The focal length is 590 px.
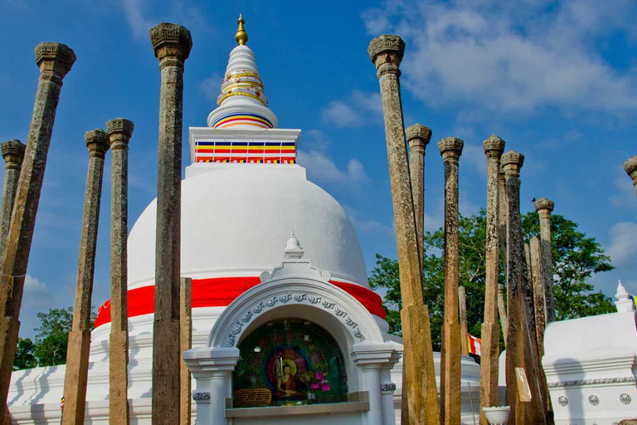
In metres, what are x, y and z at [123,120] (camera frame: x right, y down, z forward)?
(-3.25, -1.53, 9.80)

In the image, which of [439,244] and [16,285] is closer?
[16,285]

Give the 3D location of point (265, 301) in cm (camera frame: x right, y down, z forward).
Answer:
(-79, 131, 865)

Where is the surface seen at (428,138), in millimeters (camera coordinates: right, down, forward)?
(1850, -1250, 9883)

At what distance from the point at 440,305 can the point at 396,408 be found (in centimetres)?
1794

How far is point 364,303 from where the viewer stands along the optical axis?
1418 centimetres

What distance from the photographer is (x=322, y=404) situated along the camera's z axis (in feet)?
27.5

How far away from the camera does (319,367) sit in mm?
9359

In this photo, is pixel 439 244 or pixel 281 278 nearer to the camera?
pixel 281 278

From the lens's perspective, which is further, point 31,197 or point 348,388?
point 348,388

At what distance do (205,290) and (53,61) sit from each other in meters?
6.48

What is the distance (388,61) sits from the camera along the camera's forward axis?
8062mm

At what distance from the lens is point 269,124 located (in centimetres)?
2047

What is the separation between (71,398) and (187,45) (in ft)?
17.7

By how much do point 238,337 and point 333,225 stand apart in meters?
7.24

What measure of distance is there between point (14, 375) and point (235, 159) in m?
8.55

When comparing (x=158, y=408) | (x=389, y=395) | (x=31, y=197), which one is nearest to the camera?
(x=158, y=408)

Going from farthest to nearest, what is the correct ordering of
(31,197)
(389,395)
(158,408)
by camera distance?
(389,395) > (31,197) > (158,408)

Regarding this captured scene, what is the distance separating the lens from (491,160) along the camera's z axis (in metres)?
10.7

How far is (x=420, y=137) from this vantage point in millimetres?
9812

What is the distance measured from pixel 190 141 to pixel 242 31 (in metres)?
7.78

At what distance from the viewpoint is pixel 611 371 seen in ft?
32.2

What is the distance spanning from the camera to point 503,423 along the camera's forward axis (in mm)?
8852
